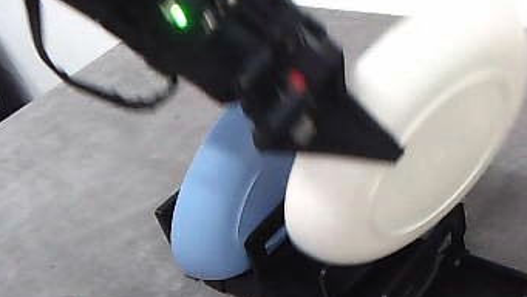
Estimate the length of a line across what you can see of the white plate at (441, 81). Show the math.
Real size ≈ 16.8 cm
Edge pixels: (328, 262), (493, 4)
Size in the image = √((493 - 328)² + (262 - 4)²) = 306 px
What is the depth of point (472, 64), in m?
0.36
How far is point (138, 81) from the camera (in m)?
0.98
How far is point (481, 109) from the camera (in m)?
0.40
